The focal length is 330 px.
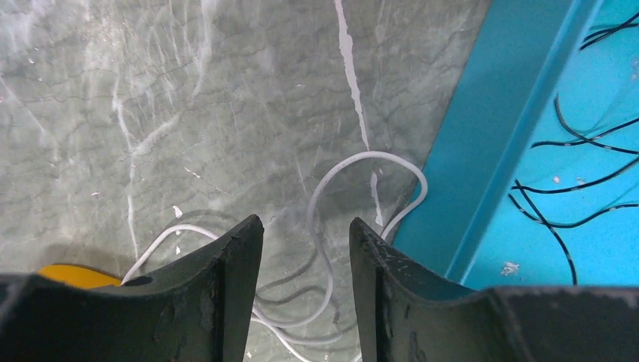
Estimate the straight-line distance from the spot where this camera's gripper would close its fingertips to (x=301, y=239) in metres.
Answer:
0.03

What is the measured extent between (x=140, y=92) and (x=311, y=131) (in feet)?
0.26

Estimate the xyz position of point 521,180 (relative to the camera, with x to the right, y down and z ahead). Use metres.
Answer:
(0.110, -0.001, 0.175)

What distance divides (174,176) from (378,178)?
10.2 cm

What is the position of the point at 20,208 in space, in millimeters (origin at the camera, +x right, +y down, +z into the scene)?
(-145, 12, 156)

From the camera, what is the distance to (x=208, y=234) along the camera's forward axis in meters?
0.16

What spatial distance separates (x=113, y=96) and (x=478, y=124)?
0.525 ft

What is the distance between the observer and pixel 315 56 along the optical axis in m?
0.15

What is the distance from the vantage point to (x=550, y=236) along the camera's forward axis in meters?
0.19

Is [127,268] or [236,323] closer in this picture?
[236,323]

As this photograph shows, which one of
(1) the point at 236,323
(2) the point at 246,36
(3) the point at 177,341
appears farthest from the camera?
(2) the point at 246,36

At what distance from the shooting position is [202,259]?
92 millimetres

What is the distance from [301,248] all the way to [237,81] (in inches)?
3.59

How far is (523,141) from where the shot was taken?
0.11 m

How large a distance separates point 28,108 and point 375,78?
158 mm

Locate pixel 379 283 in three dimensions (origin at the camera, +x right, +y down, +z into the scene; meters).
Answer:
(0.015, 0.024, 0.079)

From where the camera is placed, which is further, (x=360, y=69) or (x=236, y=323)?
(x=360, y=69)

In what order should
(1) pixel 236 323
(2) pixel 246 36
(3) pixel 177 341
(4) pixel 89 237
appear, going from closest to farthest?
(3) pixel 177 341, (1) pixel 236 323, (2) pixel 246 36, (4) pixel 89 237

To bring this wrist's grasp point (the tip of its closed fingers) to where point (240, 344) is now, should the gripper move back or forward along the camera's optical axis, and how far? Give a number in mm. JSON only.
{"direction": "back", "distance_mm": 41}

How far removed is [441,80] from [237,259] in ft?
0.41

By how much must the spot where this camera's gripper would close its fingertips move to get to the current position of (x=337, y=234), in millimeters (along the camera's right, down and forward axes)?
(16, 11, 27)

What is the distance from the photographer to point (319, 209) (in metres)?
0.17

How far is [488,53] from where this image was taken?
0.14 meters

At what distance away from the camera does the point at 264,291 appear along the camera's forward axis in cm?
18.2

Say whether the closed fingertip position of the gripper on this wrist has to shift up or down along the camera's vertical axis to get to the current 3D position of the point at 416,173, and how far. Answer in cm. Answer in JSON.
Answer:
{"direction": "up", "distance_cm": 2.3}

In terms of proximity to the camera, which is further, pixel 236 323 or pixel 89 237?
pixel 89 237

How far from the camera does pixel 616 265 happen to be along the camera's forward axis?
19.7 centimetres
